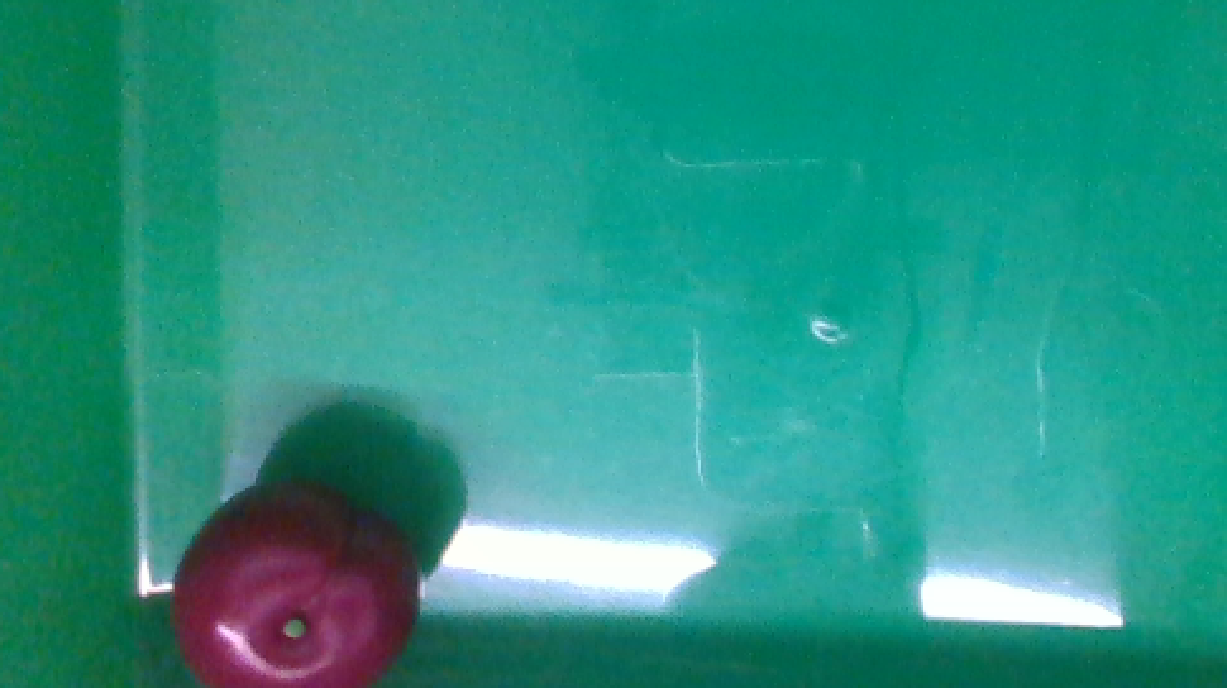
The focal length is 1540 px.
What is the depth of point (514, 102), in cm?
37.6
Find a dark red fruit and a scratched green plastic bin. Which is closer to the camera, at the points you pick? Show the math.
Dark red fruit: pixel (299, 585), depth: about 34.4 cm
Scratched green plastic bin: pixel (934, 122), depth: about 38.0 cm
Compare the depths: 34.4 < 38.0
Closer to the camera: dark red fruit
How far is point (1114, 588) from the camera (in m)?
0.401
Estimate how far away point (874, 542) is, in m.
0.397
